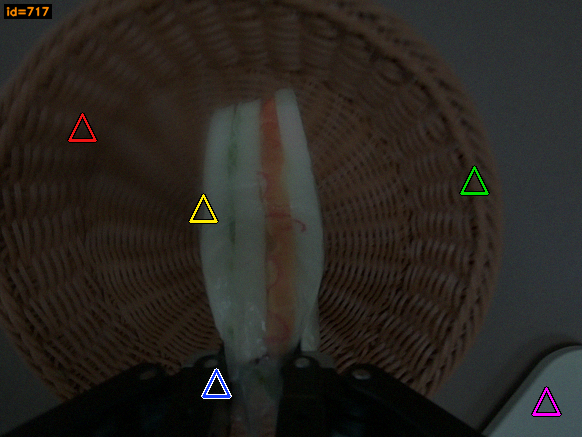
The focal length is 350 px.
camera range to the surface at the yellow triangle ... 15.1 cm
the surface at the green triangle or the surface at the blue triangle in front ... The surface at the blue triangle
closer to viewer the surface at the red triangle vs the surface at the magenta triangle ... The surface at the red triangle
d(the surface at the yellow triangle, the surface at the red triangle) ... 11.1 cm
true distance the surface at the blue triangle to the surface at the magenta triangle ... 29.9 cm
